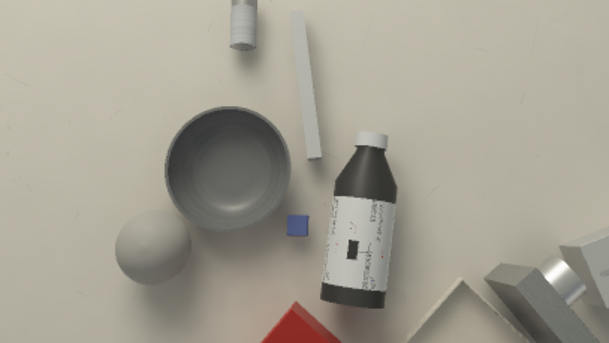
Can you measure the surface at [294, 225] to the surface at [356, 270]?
79 mm.
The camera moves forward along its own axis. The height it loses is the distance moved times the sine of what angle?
84 degrees.
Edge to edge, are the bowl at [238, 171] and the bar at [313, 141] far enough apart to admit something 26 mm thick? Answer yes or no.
No.
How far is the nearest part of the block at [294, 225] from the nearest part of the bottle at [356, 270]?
20 mm.
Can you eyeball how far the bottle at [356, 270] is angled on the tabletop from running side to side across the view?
82 degrees.
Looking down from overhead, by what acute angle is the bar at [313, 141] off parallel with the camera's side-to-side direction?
83 degrees.
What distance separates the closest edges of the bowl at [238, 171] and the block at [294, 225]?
14 mm.
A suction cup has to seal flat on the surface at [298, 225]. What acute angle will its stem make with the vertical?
1 degree.
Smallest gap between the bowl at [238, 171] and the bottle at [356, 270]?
42 mm.
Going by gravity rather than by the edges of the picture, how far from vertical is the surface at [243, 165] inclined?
90 degrees.
